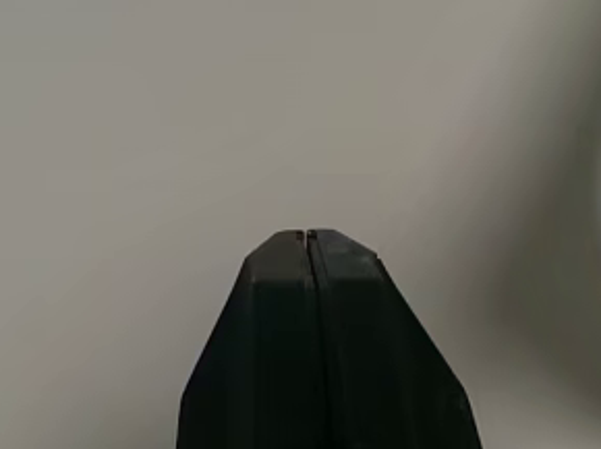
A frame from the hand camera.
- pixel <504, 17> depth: 193 mm.
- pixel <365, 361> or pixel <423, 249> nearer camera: Pixel <365, 361>.
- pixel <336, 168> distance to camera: 179 mm.
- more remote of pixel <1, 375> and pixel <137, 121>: Pixel <137, 121>.
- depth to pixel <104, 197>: 183 mm.
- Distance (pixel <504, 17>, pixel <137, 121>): 89 mm.
